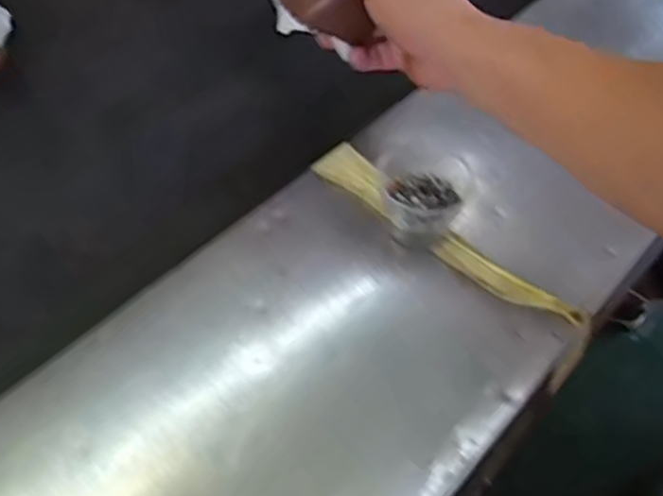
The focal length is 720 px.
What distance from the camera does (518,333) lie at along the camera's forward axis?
451 mm

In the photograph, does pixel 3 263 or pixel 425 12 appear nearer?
pixel 425 12

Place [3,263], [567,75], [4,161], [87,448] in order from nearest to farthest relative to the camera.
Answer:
[567,75] < [87,448] < [3,263] < [4,161]

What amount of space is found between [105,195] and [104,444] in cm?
23.4

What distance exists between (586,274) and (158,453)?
0.309 metres

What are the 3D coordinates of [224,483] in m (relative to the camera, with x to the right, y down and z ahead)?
(-0.055, 0.125, 0.405)

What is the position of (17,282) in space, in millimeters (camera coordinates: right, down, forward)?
(-206, 22, 515)

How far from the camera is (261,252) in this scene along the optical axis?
0.489 meters

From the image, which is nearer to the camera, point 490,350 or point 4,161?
point 490,350

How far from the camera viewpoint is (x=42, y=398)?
438 mm

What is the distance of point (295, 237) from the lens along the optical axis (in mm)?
498

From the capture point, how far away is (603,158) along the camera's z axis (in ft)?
1.206

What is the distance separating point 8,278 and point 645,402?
1.045 metres

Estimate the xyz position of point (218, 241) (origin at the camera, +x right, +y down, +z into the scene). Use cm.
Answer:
(-7.5, -0.5, 50.4)

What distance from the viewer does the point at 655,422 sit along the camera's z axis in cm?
118.4

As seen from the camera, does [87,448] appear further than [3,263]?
No

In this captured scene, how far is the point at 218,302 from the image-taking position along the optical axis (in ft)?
1.530

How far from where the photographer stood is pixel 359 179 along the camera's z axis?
52.6 centimetres

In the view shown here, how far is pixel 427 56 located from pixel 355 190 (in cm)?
11.9

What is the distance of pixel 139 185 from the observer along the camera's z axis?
0.599m

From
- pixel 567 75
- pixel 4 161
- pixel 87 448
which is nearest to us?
pixel 567 75

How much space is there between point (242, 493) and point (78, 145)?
0.332m

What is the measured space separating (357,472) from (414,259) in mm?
148
